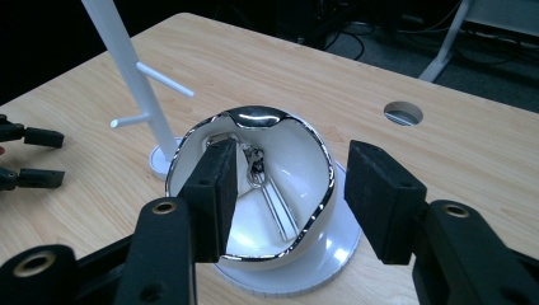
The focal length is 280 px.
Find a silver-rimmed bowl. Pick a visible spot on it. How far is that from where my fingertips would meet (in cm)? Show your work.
Where the fingertips would meet: pixel (290, 168), depth ≈ 11.2 cm
Silver-rimmed bowl: pixel (286, 197), depth ≈ 26.2 cm
Ahead = object depth − fingertip depth = 26.2 − 11.2 = 15.0 cm
Right of the fingertips ≈ 0.8 cm
Down from the fingertips ≈ 3.6 cm
Distance = √(ahead² + right² + down²) = √(15.0² + 0.8² + 3.6²) = 15.4 cm
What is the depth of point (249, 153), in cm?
27.5
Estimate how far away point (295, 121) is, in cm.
21.9
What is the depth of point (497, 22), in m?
1.200
